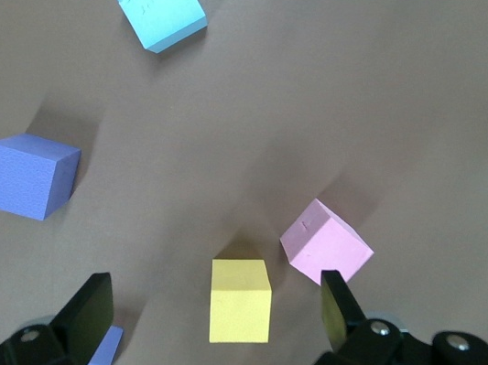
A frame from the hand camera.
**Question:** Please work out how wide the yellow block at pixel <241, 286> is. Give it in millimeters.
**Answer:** I'd put it at 59mm.

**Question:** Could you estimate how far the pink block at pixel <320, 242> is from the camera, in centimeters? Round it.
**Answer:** Its depth is about 35cm.

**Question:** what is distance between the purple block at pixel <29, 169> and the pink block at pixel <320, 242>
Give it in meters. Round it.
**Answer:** Somewhere around 0.28m.

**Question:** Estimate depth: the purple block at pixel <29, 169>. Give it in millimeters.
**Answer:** The depth is 317mm.

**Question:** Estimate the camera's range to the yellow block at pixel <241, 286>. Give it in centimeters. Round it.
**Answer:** Roughly 36cm from the viewpoint.

